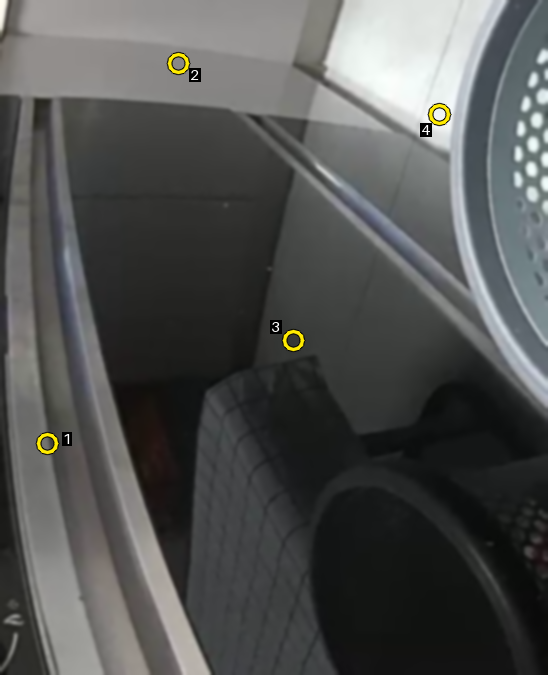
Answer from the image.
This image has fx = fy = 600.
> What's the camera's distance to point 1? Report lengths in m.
0.243m or so.
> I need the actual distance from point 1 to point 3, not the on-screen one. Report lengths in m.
I get 0.167m.
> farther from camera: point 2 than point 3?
Yes
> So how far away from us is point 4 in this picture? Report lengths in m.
It's roughly 0.960m from the lens.
